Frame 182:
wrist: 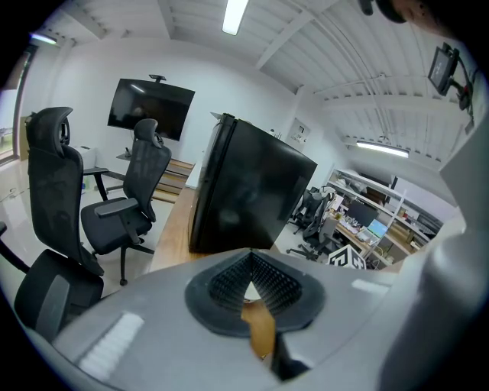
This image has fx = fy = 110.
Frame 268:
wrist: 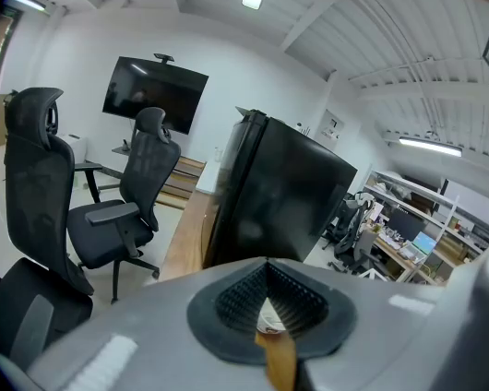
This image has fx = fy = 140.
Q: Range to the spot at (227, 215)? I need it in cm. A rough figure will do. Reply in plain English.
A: The depth is 34 centimeters.
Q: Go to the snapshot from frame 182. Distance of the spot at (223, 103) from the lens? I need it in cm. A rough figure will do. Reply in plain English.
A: Close to 151 centimeters.
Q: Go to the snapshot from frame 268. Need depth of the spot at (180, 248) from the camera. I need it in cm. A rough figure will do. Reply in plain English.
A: About 46 centimeters from the camera.
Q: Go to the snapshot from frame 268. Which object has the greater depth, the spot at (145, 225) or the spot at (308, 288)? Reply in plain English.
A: The spot at (145, 225) lies farther out.
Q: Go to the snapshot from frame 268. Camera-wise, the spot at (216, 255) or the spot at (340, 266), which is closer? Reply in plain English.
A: The spot at (216, 255), it seems.
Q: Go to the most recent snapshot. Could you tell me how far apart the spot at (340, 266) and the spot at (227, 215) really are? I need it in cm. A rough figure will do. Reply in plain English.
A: Approximately 215 centimeters.
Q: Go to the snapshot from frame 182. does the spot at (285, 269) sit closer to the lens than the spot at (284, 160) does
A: yes
